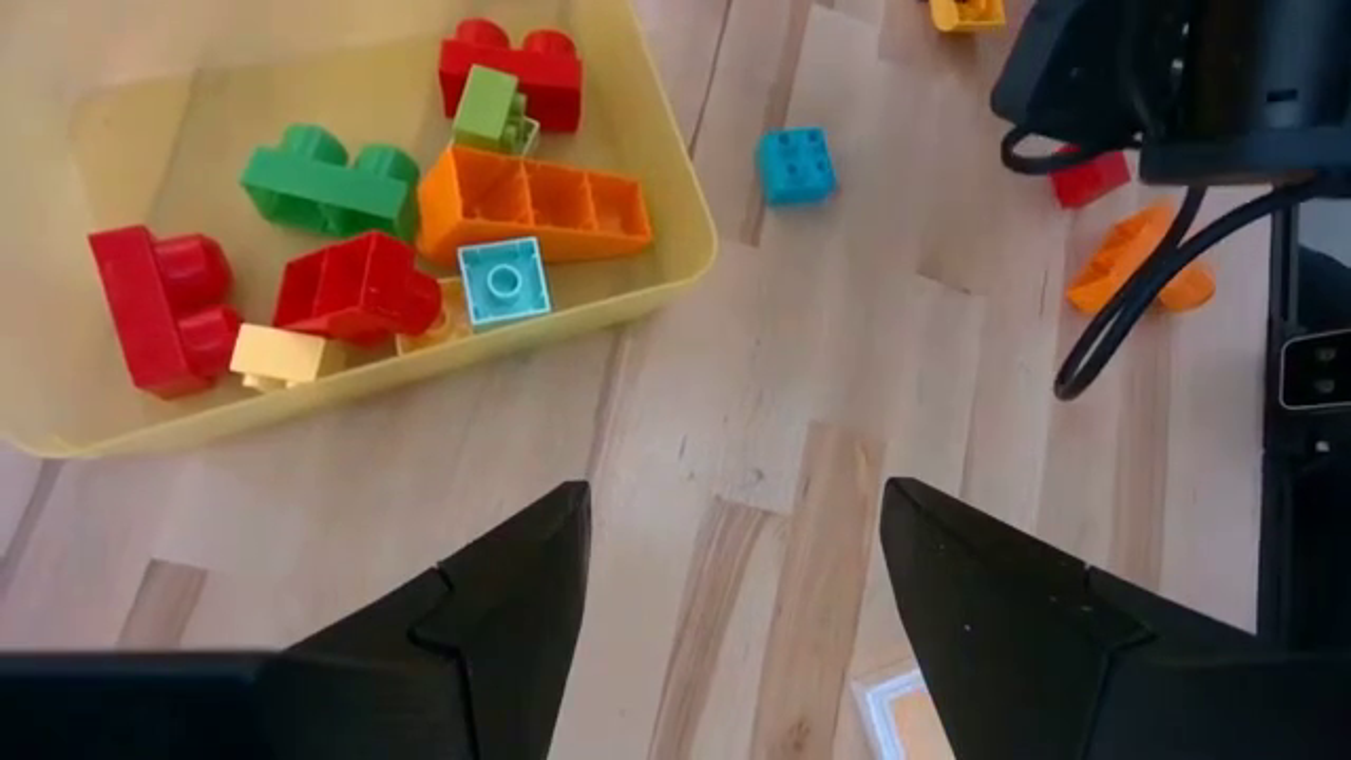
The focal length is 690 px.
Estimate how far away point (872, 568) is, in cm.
33.7
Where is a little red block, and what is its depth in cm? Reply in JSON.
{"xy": [359, 296], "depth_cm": 25.9}
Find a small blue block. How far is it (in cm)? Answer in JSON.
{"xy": [794, 167], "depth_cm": 34.3}
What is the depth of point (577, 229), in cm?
30.6
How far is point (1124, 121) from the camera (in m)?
0.268
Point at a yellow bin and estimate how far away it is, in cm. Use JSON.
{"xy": [153, 85], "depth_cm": 30.9}
